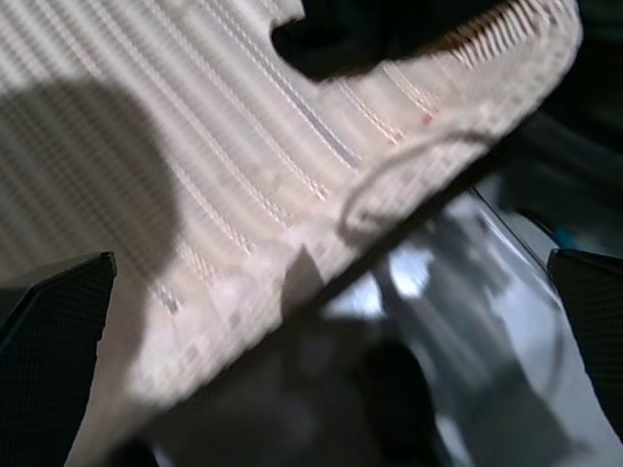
greater camera distance (point (x=99, y=319), point (x=415, y=21)) = Point (x=415, y=21)
true distance point (x=402, y=51) to point (x=432, y=4) = 0.027 metres
closer to camera (point (x=602, y=223) vs point (x=567, y=26)) = Point (x=567, y=26)
d(point (x=585, y=134), point (x=567, y=26)) = 0.049 metres
